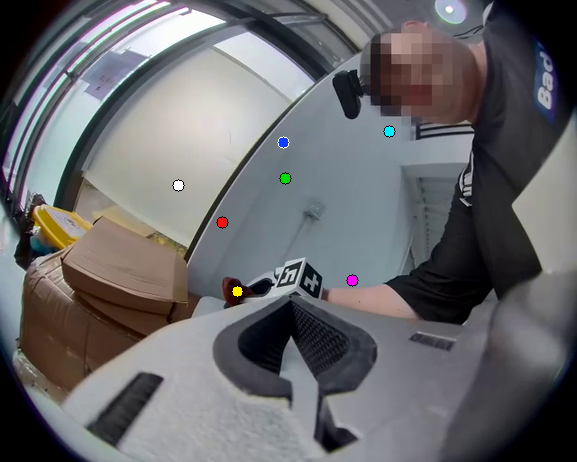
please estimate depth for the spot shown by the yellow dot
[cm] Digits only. 28.7
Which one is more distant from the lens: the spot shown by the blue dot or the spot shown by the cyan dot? spot shown by the cyan dot
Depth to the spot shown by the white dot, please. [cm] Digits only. 61.3
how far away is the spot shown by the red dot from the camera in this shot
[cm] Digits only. 43.8
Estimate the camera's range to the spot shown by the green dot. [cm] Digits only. 54.0
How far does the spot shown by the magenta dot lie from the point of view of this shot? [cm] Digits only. 92.9
